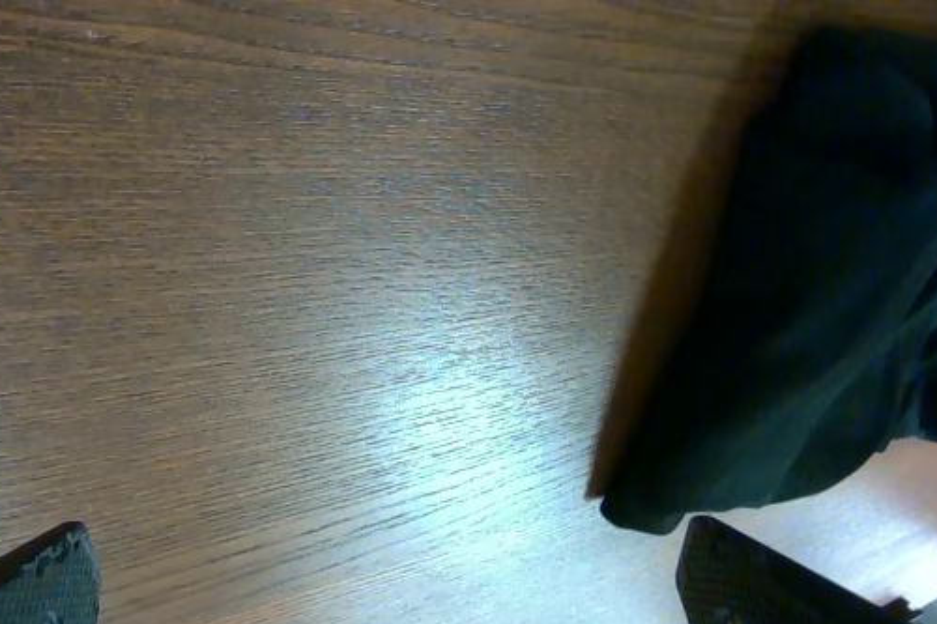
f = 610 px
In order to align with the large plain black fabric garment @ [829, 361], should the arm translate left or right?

right

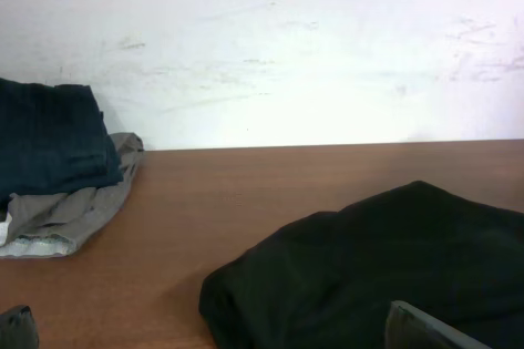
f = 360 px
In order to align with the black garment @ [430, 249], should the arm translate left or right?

right

